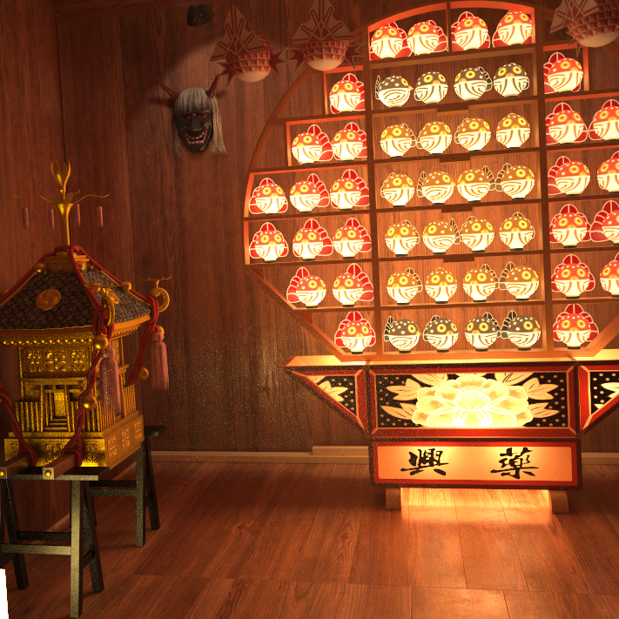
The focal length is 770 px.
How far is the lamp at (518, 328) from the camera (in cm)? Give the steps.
Endpoints: (504, 318), (537, 340)
Physical size ~ 17.4 cm
Apparent size = sqrt((537 - 504)**2 + (340 - 318)**2) = 40 px
Distance = focal length * physical size / apparent size = 770 * 17.4 / 40 = 334.9 cm
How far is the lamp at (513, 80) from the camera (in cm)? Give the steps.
Endpoints: (493, 81), (529, 81)
Physical size ~ 15.8 cm
Apparent size = 529 - 493 = 36 px
Distance = focal length * physical size / apparent size = 770 * 15.8 / 36 = 337.9 cm
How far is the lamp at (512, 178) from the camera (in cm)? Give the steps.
Endpoints: (495, 180), (534, 180)
Physical size ~ 17.4 cm
Apparent size = 534 - 495 = 39 px
Distance = focal length * physical size / apparent size = 770 * 17.4 / 39 = 343.5 cm
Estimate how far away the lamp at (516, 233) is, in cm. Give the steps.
Endpoints: (504, 244), (528, 220)
Physical size ~ 14.9 cm
Apparent size = sqrt((528 - 504)**2 + (244 - 220)**2) = 34 px
Distance = focal length * physical size / apparent size = 770 * 14.9 / 34 = 337.4 cm
